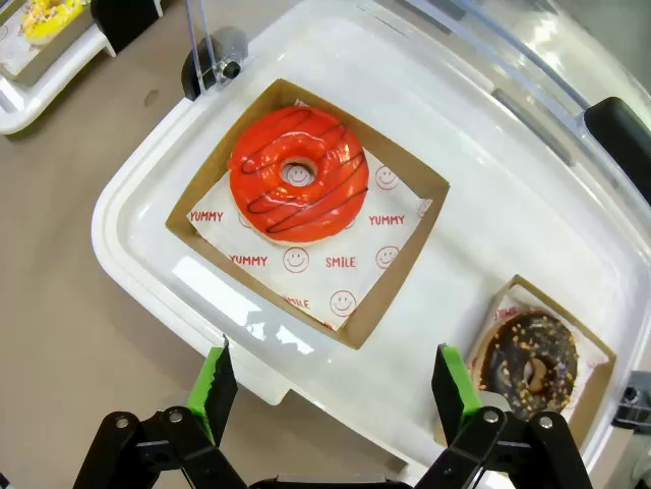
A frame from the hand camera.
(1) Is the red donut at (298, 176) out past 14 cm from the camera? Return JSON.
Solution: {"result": true}
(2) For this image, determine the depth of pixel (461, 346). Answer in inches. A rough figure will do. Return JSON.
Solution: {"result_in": 10}
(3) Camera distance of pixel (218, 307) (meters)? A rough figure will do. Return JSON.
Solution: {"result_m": 0.23}
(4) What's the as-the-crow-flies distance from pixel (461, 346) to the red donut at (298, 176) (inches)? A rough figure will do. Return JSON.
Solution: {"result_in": 7}
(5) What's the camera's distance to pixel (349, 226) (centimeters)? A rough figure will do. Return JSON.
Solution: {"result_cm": 25}
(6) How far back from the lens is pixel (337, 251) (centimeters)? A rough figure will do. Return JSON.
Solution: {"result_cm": 25}
